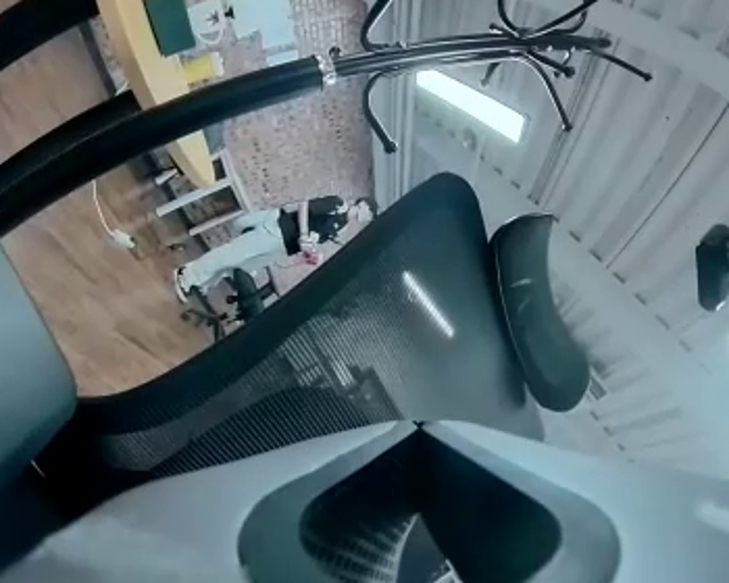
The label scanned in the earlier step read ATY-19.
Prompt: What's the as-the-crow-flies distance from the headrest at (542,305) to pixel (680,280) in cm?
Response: 201.2cm.

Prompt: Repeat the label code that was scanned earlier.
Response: ATY-19

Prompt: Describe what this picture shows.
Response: A tilted view of a room shows a mesh-backed office chair up close, a coat stand, a person standing in the background, a brick wall and a wood-look floor.

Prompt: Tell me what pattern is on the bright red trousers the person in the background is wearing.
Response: The person's trousers aren't bright red; they are pale and look plain.

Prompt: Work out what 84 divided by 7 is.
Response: It is 12.

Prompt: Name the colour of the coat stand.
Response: The coat stand is black.

